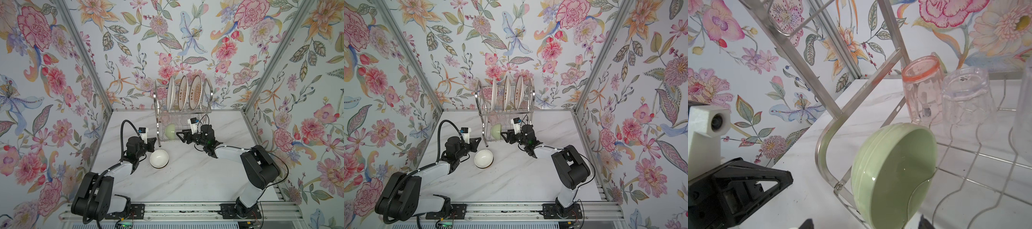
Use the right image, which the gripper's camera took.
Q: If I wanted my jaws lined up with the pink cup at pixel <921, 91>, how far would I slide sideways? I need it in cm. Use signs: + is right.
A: 9.3
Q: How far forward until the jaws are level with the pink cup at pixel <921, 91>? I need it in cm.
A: 19.3
